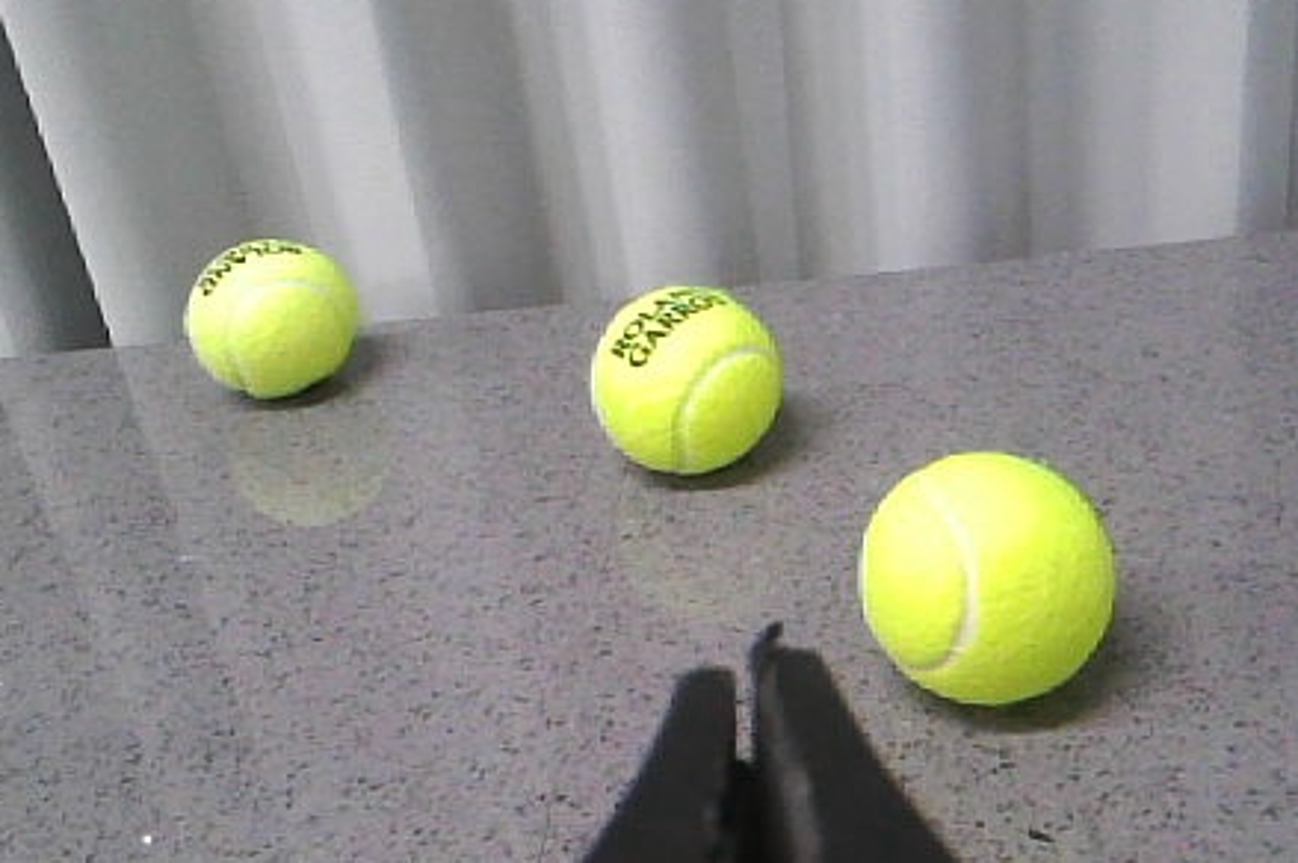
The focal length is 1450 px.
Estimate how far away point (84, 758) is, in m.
0.422
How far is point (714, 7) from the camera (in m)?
0.655
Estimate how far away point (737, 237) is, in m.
0.704
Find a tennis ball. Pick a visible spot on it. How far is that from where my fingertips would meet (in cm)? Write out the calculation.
Where the fingertips would meet: pixel (764, 770), depth ≈ 11.7 cm
Tennis ball: pixel (989, 574), depth ≈ 36.2 cm
Forward = object depth − fingertip depth = 36.2 − 11.7 = 24.5 cm
Right of the fingertips ≈ 6.2 cm
Down from the fingertips ≈ 1.9 cm
Distance = √(forward² + right² + down²) = √(24.5² + 6.2² + 1.9²) = 25.3 cm
